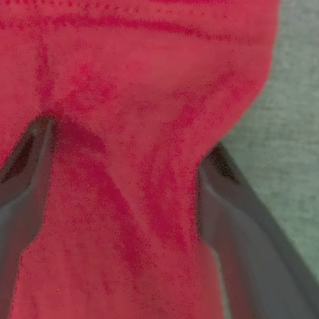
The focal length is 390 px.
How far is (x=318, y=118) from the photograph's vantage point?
0.102 meters

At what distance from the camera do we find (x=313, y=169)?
0.343 feet

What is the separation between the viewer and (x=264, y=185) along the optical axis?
10.4 centimetres

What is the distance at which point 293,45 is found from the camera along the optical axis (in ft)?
0.323
